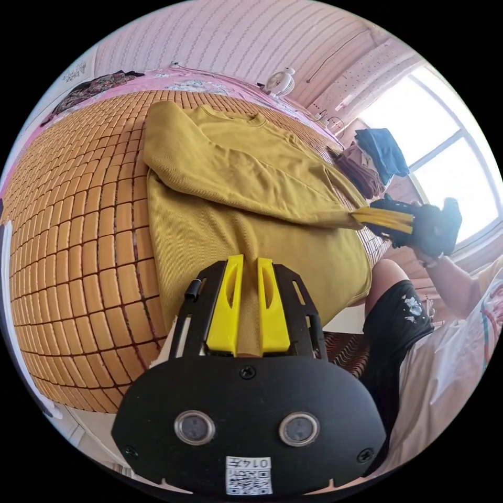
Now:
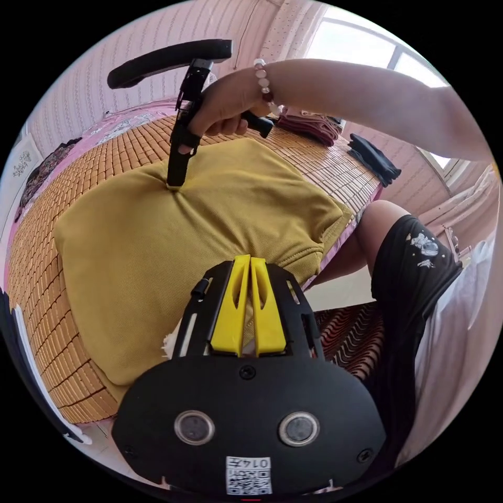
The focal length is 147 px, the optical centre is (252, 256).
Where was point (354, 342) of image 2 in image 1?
[345, 359]
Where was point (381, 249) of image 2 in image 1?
[382, 298]
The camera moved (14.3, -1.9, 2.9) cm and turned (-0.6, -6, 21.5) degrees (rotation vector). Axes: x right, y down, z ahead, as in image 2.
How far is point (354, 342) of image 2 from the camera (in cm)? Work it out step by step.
In image 1: (345, 359)
Lens distortion: too large to triangulate
Depth ≈ 21.8 cm
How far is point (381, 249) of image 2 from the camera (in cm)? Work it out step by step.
In image 1: (382, 298)
Lens distortion: too large to triangulate
Depth ≈ 24.3 cm
